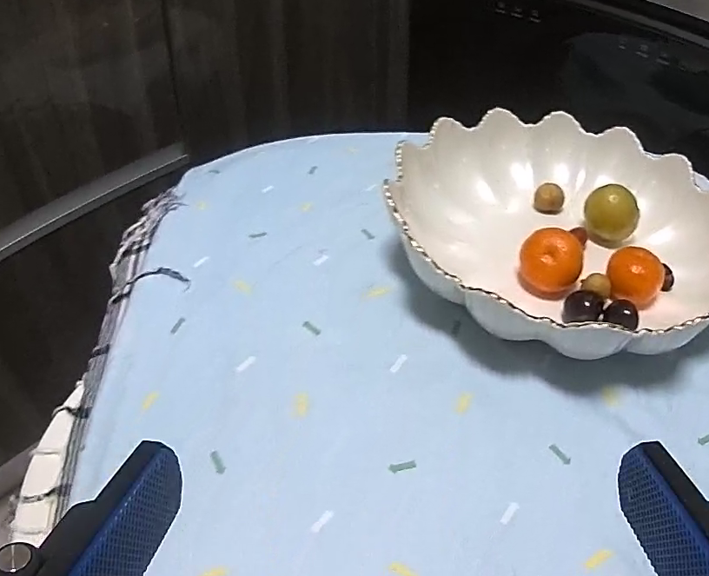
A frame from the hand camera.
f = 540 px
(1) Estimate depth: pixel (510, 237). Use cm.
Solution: 42.2 cm, roughly.
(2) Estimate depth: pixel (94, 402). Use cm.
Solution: 30.4 cm, roughly.
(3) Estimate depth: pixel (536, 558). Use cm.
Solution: 23.0 cm, roughly.
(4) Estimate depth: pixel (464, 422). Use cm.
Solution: 29.7 cm, roughly.
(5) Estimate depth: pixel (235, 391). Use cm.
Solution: 31.6 cm, roughly.
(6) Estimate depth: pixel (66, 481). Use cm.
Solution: 26.4 cm, roughly.
